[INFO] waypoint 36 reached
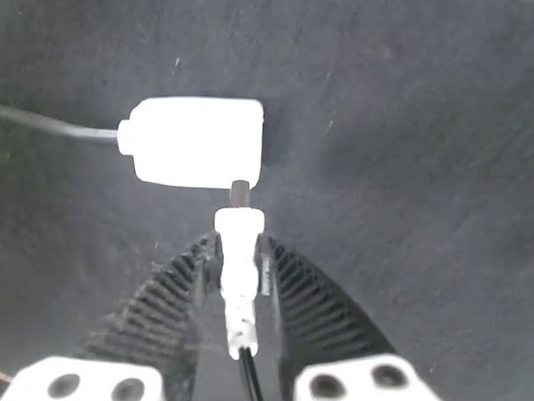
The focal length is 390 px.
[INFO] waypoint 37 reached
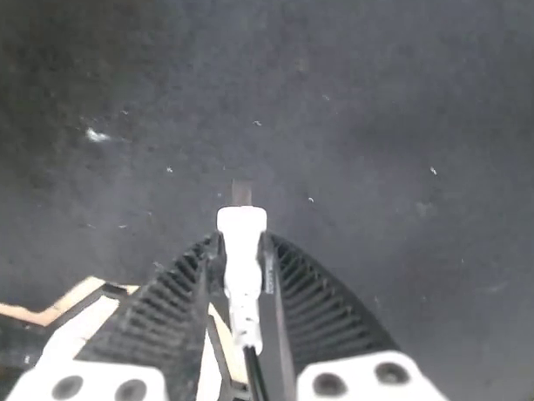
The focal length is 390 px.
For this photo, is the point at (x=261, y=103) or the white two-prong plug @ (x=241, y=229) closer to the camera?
The white two-prong plug @ (x=241, y=229).

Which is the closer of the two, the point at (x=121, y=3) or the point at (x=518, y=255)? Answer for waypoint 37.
The point at (x=121, y=3).

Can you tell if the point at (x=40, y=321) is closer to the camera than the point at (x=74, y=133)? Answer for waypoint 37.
No.

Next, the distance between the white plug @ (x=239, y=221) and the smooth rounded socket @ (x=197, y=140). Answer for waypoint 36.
4.0 centimetres.

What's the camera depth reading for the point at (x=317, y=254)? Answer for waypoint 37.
20.8 centimetres.

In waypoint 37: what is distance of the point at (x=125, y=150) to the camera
18.4 centimetres.

